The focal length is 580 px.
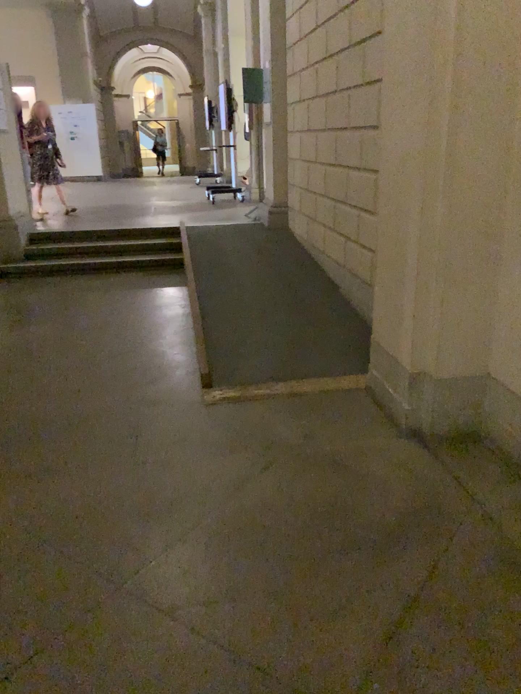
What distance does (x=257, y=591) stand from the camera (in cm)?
191

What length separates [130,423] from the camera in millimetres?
3092

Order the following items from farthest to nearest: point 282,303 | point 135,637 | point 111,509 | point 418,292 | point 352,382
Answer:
point 282,303
point 352,382
point 418,292
point 111,509
point 135,637

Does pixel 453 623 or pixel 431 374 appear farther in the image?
pixel 431 374

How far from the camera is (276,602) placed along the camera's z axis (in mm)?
1866

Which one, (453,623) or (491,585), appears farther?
(491,585)

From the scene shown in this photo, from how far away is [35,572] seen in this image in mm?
2031

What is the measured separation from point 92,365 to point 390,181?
7.47 ft

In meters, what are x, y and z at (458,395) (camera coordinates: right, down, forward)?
(0.95, 0.27, 2.77)

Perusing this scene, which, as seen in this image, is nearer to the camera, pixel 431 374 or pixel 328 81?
pixel 431 374

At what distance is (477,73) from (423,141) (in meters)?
0.33

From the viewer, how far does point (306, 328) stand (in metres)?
4.24

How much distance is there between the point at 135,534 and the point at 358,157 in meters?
3.19

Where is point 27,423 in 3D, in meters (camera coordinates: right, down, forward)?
(-1.26, 0.45, 3.13)

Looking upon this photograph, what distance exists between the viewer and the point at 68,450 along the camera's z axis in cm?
284

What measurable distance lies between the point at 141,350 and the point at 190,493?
73.6 inches

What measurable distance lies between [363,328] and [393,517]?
2.16m

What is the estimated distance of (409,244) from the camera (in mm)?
2758

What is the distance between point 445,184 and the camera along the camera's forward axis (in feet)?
8.17

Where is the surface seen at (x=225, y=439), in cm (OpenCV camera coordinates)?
(-17, 50, 289)

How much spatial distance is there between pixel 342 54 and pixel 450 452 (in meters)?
3.20

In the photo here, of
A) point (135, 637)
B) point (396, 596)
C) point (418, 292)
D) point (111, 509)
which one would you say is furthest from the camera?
point (418, 292)

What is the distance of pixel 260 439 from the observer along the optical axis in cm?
288
